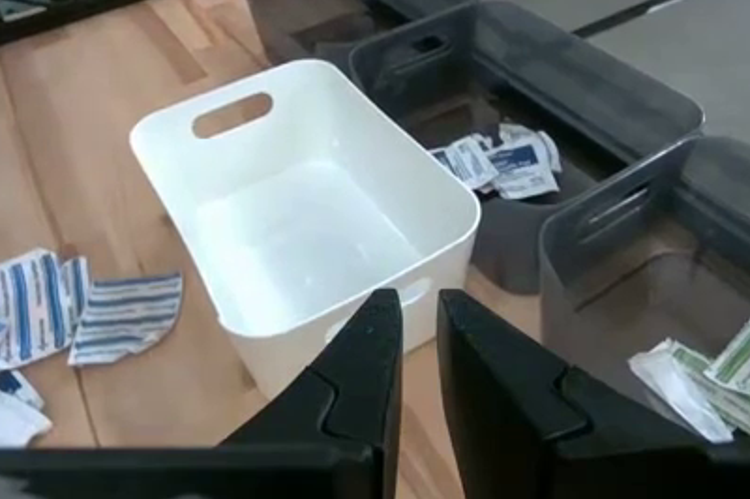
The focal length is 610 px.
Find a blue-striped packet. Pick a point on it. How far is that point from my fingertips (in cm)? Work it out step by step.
Where the fingertips would meet: at (432, 323), depth ≈ 10.9 cm
Blue-striped packet: at (134, 306), depth ≈ 37.1 cm
Ahead = object depth - fingertip depth = 37.1 - 10.9 = 26.2 cm
Right of the fingertips ≈ -15.7 cm
Down from the fingertips ≈ 3.5 cm
Straight-line distance = √(ahead² + right² + down²) = √(26.2² + (-15.7)² + 3.5²) = 30.7 cm
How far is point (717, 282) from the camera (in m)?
0.350
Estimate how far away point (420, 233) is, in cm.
37.6
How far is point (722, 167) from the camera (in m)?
0.323
